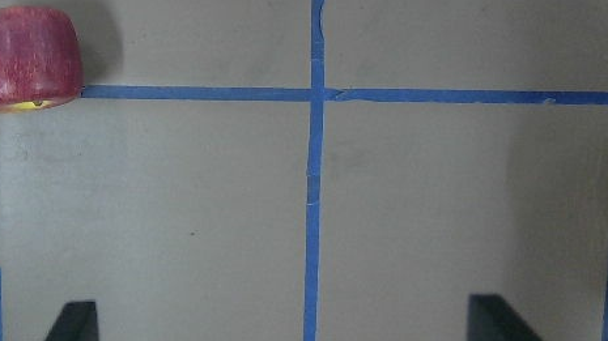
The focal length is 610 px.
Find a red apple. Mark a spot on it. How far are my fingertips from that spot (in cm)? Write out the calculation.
Where the fingertips would meet: at (278, 311), depth ≈ 16.0 cm
Red apple: at (24, 50), depth ≈ 40.3 cm
Ahead = object depth - fingertip depth = 40.3 - 16.0 = 24.3 cm
Right of the fingertips ≈ -15.1 cm
Down from the fingertips ≈ -8.6 cm
Total distance = √(ahead² + right² + down²) = √(24.3² + (-15.1)² + (-8.6)²) = 29.9 cm
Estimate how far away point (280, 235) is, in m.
0.471
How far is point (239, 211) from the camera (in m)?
0.469
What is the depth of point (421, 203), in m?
0.469
